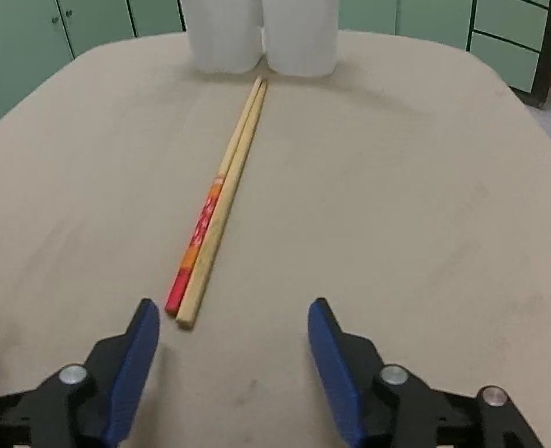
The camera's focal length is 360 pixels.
Prompt: camera distance: the spot at pixel [301, 233] less than the spot at pixel [517, 386]? Answer yes or no.
Response: No

Prompt: Which sits in front relative to the camera, the spot at pixel [217, 288] or the spot at pixel [519, 204]?
Response: The spot at pixel [217, 288] sits closer.

Prompt: What's the extra depth of the spot at pixel [351, 6] beyond the spot at pixel [275, 204] (cm)?
Response: By about 130.9 cm.

Prompt: Based on this photo, what's the distance between the spot at pixel [95, 397] and the spot at pixel [351, 6] (cm)?
Response: It's about 186.2 cm.

Prompt: Camera distance of the spot at pixel [95, 397] (cm)?
Response: I'd estimate 6.8 cm.

Prompt: How far would I have to move to get from the spot at pixel [301, 233] to the spot at pixel [275, 204] in a straight line (cm)?
Response: The distance is about 2.5 cm.

Prompt: Find the distance between the spot at pixel [519, 204] and the spot at pixel [517, 386]. Report lengths in cm.
Response: I'd say 11.8 cm.

